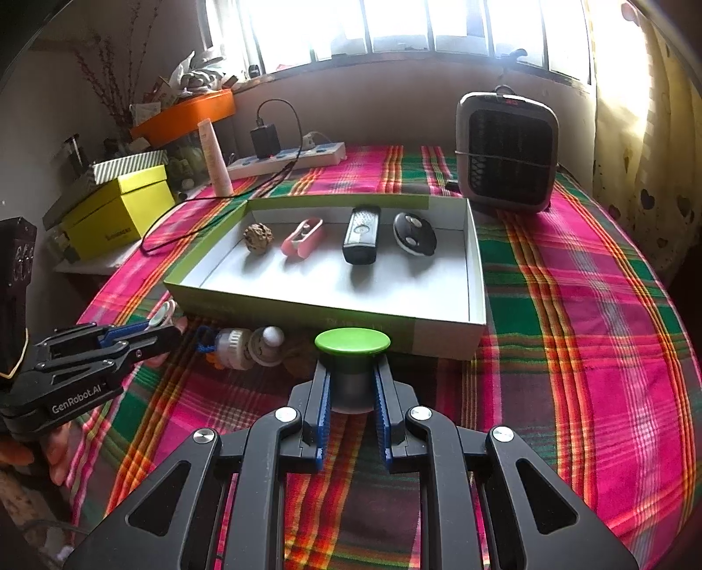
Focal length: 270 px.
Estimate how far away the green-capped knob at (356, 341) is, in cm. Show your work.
Actual span ≈ 3.3 cm
Endpoints: (315, 341), (390, 341)
Span in the image = 390 - 315 = 75 px
Depth = focal length * actual span / span in the image = 270 * 3.3 / 75 = 11.9 cm
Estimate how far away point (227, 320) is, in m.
0.198
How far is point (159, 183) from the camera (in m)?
0.422
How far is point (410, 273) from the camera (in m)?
0.209
